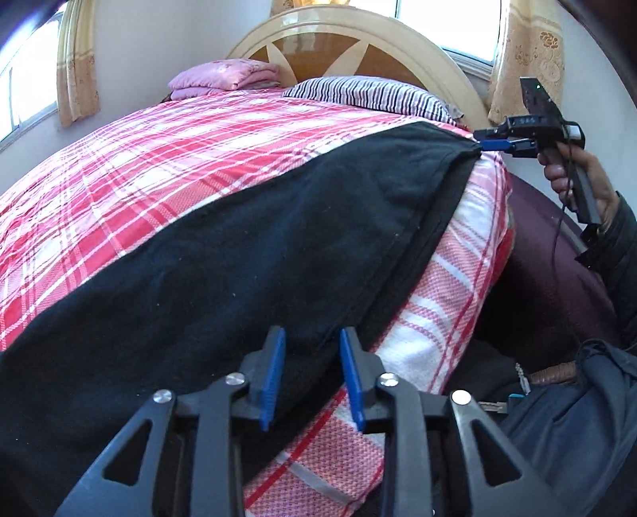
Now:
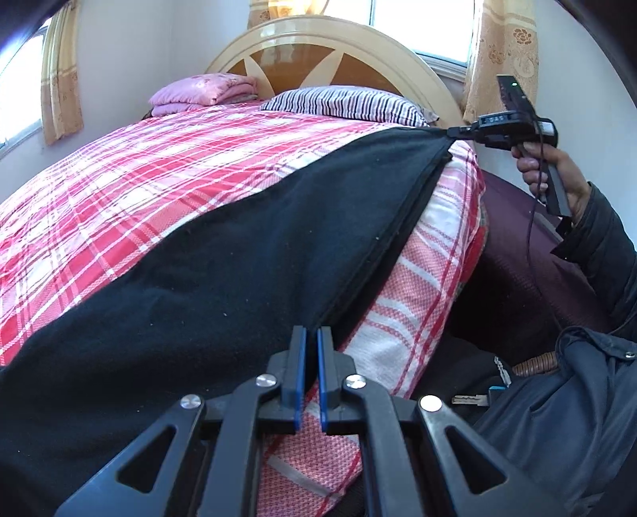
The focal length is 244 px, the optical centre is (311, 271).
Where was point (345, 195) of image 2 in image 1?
[379, 185]
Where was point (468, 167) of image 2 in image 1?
[497, 166]
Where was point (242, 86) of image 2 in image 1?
[264, 72]
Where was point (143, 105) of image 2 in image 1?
[162, 90]
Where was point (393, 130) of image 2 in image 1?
[420, 124]
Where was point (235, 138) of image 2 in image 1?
[258, 123]
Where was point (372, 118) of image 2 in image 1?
[398, 111]
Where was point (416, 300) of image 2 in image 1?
[450, 301]
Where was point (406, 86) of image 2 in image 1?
[431, 81]
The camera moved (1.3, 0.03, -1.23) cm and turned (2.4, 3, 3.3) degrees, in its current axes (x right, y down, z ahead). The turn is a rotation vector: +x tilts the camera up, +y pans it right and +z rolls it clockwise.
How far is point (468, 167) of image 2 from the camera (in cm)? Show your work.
Match in image 1: (497, 166)
Lens distortion: too large to triangulate
Depth by eye ≈ 30.9 cm
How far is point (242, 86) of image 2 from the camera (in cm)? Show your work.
Match in image 1: (264, 72)
Lens distortion: too large to triangulate
Depth by eye ≈ 99.8 cm
